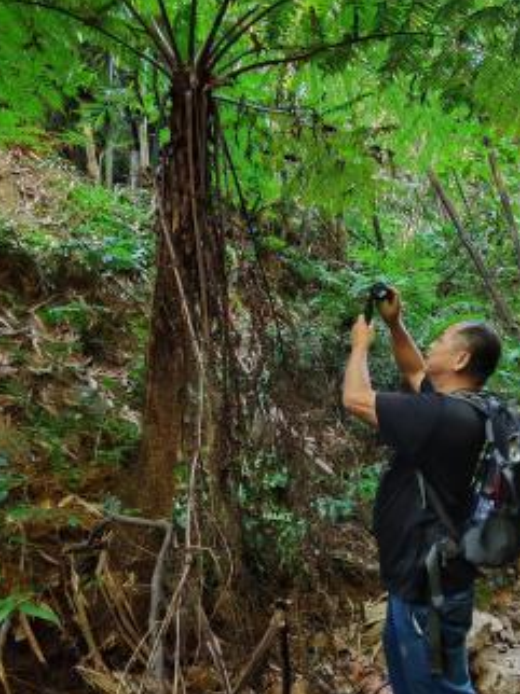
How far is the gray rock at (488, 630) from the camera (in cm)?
288.4
